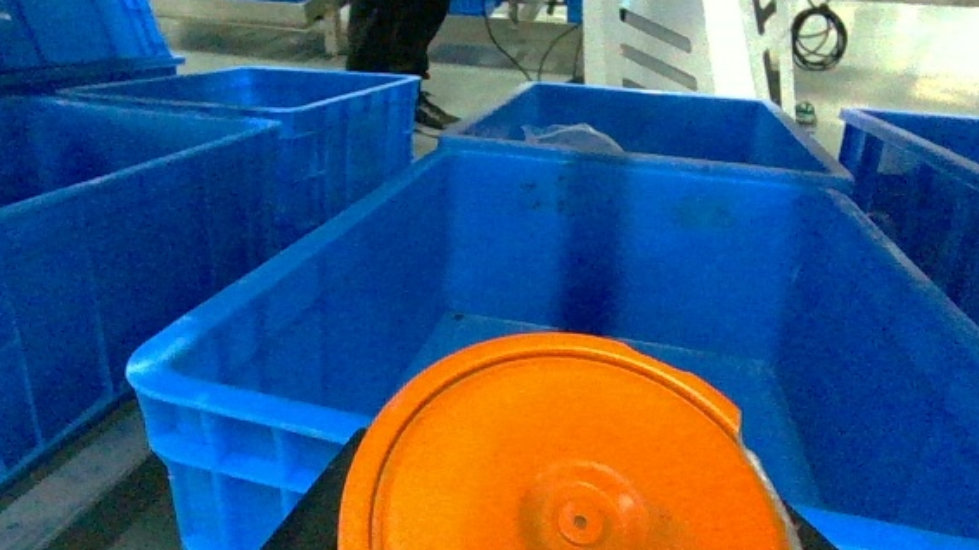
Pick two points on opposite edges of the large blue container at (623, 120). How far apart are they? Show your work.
Physical size ≈ 36.4 cm
Edges: (502, 104), (822, 148)
Apparent size = √((822 - 502)² + (148 - 104)²) = 323 px
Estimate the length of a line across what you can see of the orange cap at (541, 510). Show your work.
Physical size ≈ 4.1 cm
Edges: (343, 510), (780, 510)
Apparent size = 780 - 343 = 437 px
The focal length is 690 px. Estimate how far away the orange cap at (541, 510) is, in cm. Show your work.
Depth = focal length · physical size / apparent size = 690 · 4.1 / 437 = 6.5 cm
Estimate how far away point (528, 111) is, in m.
0.954
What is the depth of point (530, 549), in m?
0.064
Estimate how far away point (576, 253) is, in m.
0.620
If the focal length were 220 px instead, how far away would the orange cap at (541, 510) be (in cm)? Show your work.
Depth = focal length · physical size / apparent size = 220 · 4.1 / 437 = 2.1 cm
